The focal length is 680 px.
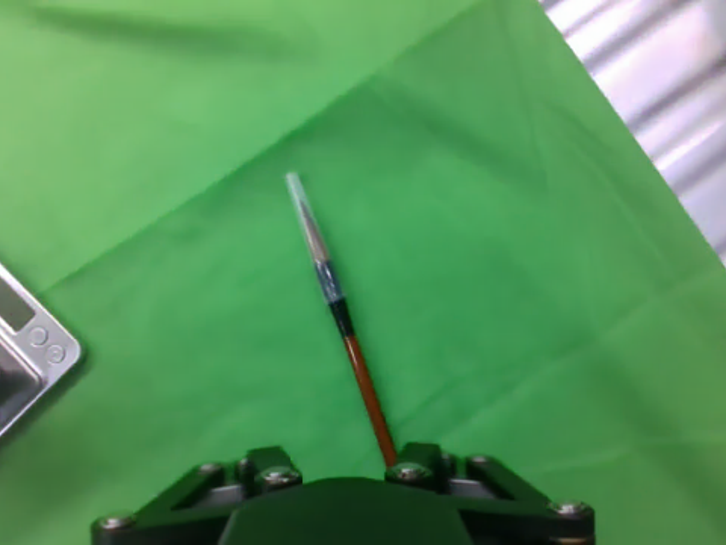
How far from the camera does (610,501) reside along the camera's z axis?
363 mm

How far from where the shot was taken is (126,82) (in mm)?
359

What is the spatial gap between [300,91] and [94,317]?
0.160 meters

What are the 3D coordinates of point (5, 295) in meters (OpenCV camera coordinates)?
(-0.182, 0.012, 0.348)

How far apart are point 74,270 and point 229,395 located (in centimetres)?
10.4

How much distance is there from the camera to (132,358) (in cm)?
35.7

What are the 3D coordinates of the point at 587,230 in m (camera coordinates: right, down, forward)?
(0.119, -0.022, 0.365)

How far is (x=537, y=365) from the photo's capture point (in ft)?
1.191

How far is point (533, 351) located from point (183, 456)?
191 millimetres

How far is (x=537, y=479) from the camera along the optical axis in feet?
1.189

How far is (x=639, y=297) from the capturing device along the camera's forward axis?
1.196 feet

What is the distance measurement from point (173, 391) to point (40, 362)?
0.068 metres

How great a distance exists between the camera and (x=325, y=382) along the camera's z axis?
14.17 inches

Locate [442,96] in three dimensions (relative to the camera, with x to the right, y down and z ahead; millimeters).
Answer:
(42, -94, 363)

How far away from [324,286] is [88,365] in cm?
13.0

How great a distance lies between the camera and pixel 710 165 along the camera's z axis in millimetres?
369

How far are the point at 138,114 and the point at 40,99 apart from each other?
0.052 metres

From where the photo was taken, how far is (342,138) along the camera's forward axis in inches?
14.25
